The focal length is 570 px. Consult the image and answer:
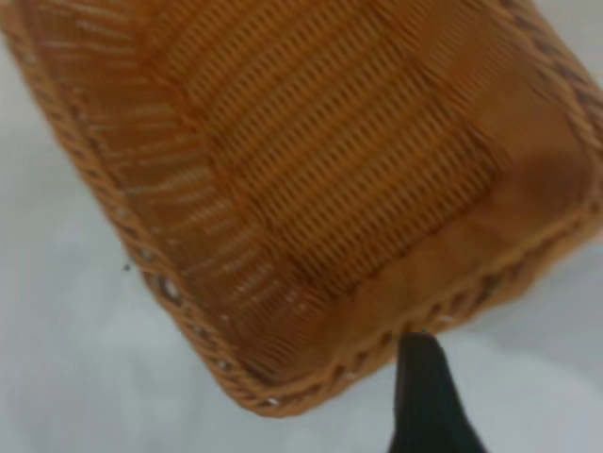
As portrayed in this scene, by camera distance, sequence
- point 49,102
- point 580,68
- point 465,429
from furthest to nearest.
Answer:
point 49,102, point 580,68, point 465,429

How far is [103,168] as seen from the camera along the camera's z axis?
292 mm

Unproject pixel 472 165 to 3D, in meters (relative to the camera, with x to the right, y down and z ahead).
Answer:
(0.094, -0.035, 0.308)

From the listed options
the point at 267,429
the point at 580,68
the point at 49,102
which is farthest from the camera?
the point at 267,429

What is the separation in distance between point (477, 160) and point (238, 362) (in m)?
0.16

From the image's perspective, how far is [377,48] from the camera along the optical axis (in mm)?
325

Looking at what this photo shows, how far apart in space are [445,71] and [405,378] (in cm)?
22.8

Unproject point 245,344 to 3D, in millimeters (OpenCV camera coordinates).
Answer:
(-24, 55, 275)

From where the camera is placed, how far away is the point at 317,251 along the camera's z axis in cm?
33.1

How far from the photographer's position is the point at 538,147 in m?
0.26

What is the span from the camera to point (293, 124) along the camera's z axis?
0.34m

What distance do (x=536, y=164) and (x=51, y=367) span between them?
0.34 metres

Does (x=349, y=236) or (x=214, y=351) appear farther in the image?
(x=349, y=236)

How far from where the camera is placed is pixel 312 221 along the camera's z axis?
0.33 m

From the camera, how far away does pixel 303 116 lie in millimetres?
337

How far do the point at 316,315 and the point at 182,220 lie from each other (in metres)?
0.09

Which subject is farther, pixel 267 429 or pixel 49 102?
pixel 267 429

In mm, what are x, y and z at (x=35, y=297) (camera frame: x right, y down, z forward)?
(-188, 48, 416)

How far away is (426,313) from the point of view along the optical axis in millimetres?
234

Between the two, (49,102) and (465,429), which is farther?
(49,102)

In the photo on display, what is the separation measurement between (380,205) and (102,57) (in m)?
0.18

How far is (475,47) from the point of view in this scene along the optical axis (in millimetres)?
265

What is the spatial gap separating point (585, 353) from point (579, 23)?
0.17m
